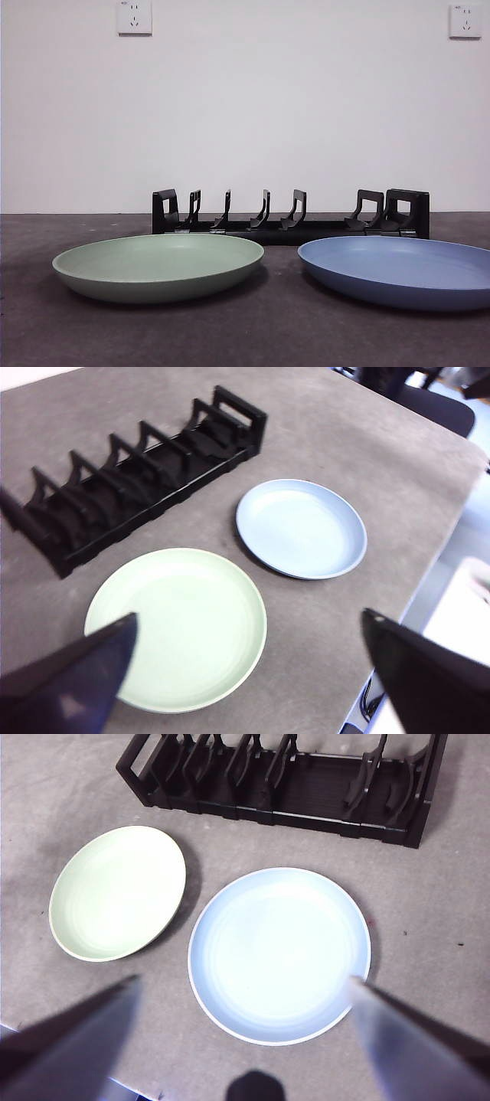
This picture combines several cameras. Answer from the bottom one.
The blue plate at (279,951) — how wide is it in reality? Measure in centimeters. 20.3
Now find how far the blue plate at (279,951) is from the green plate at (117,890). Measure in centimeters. 25.5
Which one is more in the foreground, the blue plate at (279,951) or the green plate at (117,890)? blue plate
